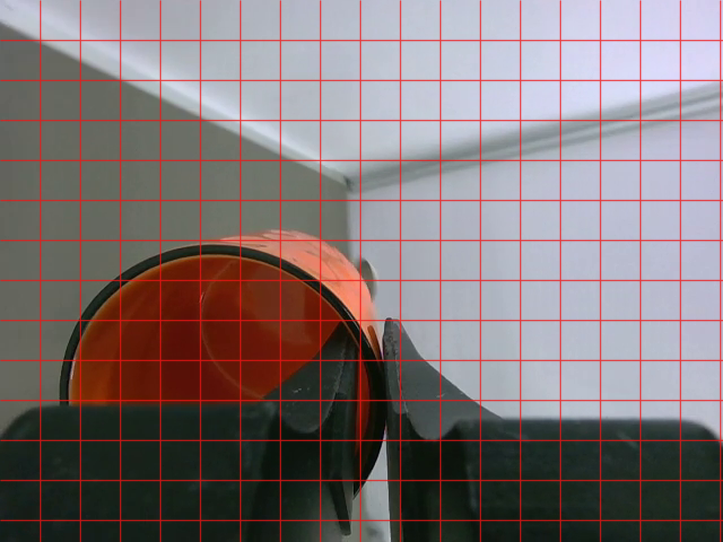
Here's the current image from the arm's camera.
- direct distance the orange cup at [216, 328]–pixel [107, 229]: 13.6 inches.
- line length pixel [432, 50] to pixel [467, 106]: 6.5 inches.
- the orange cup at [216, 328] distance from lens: 7.3 inches.
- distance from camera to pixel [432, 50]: 20.8 inches.
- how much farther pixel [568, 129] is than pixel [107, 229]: 11.8 inches.
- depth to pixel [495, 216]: 32.4 inches.
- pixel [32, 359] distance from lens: 15.1 inches.
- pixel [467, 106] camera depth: 26.6 inches.
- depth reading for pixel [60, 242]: 16.3 inches.
